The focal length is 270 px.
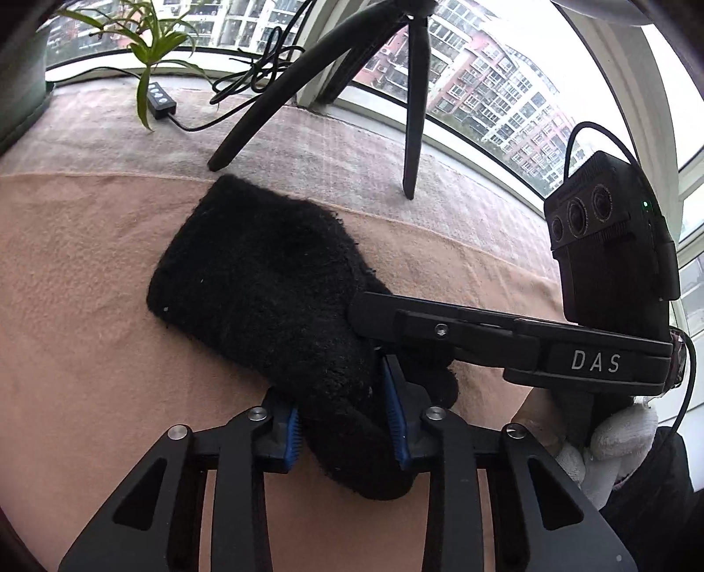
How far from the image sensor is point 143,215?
0.13 metres

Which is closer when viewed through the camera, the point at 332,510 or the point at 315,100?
the point at 332,510

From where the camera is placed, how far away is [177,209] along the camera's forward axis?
142mm

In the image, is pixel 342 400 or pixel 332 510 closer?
pixel 342 400

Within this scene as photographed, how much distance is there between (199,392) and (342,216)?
0.15m

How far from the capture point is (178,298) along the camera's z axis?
107mm

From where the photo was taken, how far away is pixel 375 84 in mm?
275

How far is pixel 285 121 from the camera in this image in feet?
0.74

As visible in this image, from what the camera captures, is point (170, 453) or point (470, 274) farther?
point (470, 274)

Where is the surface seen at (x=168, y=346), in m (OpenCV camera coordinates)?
(-0.090, 0.027, 0.113)

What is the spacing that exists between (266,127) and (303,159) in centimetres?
5.5

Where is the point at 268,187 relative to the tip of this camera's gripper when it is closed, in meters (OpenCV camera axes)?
(-0.057, -0.111, 0.051)

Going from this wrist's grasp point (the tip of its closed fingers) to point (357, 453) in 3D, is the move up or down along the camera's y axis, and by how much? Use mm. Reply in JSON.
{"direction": "down", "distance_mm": 27}

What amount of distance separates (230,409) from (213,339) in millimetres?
37

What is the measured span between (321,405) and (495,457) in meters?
0.06

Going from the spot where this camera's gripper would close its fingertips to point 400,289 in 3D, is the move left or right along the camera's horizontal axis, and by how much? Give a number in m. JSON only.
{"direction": "right", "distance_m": 0.039}

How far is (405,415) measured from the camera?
0.257 feet

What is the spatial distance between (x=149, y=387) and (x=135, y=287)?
0.05 meters

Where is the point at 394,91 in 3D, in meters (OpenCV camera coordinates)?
(0.063, -0.269, 0.285)

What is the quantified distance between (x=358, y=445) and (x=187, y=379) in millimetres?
86

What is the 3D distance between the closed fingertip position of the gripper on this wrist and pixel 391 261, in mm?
98

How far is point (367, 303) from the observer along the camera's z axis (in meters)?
0.12

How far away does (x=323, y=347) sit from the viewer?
0.10 m

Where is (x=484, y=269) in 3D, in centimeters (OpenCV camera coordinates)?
(14.5, -2.4, 25.8)

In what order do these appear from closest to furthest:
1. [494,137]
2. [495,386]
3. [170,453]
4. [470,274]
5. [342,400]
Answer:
[170,453] < [342,400] < [495,386] < [470,274] < [494,137]

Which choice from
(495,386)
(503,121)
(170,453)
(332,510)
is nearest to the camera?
(170,453)

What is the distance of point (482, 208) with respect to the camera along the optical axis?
32.6 cm
